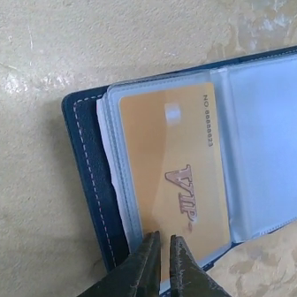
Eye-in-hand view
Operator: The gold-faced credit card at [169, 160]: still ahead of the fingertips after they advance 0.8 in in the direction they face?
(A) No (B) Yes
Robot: (B) Yes
